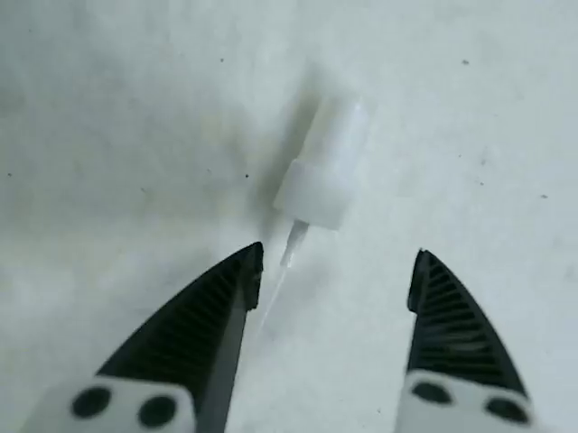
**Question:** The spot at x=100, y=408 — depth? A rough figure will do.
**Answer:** About 7 centimetres.

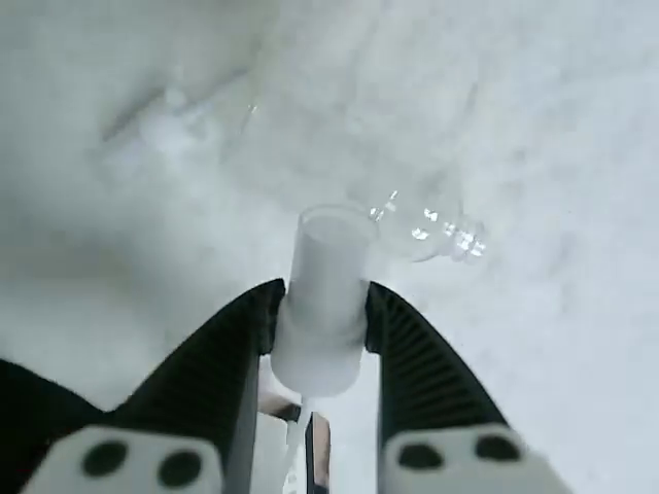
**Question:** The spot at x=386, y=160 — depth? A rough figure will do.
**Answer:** About 20 centimetres.

